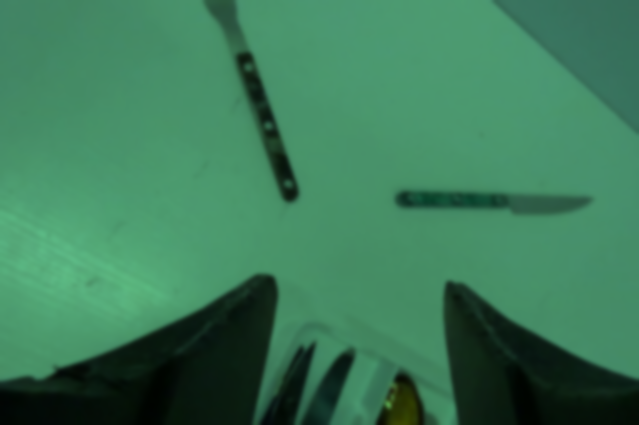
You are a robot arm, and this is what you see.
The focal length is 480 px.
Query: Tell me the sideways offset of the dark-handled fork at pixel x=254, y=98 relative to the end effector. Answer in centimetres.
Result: 8.6 cm to the left, approximately.
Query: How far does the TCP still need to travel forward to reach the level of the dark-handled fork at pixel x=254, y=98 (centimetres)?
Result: Looks like 22.0 cm.
